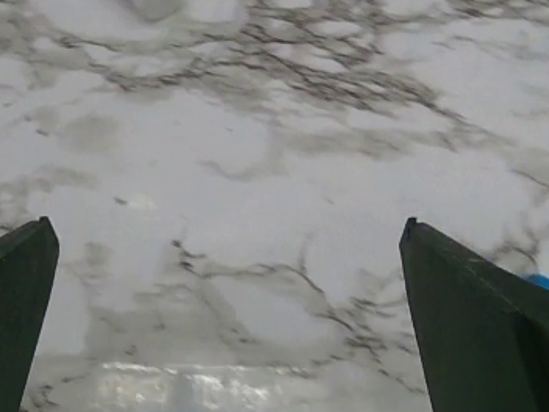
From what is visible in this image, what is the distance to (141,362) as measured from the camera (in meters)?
0.238

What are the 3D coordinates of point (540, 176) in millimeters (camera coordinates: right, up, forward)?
(114, 13, 265)

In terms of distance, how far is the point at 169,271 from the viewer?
252mm

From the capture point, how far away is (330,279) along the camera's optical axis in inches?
9.81

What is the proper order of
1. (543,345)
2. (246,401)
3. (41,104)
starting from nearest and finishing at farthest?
(543,345) < (246,401) < (41,104)

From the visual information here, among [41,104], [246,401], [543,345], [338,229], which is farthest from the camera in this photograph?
[41,104]

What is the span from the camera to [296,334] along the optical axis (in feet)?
0.790

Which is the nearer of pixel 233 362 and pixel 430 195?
pixel 233 362

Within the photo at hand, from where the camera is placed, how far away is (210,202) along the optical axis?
264 millimetres

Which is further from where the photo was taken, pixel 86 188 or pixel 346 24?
pixel 346 24

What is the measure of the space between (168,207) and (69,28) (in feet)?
0.385

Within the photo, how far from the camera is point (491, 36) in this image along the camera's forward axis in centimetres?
29.6

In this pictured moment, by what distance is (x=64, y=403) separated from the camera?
0.762ft

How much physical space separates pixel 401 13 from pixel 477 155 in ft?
0.281

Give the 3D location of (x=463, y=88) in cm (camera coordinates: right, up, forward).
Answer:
(8.8, 5.5, 28.4)

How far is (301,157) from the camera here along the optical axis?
27.2 centimetres

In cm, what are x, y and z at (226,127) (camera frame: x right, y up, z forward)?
(-2.2, 3.6, 28.0)

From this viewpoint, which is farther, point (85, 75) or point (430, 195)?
point (85, 75)

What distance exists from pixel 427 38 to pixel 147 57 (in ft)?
0.453

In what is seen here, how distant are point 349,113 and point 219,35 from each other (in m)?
0.078

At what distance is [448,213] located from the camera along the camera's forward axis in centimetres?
25.9

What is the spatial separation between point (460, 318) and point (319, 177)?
158 millimetres

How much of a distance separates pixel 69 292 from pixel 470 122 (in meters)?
0.188
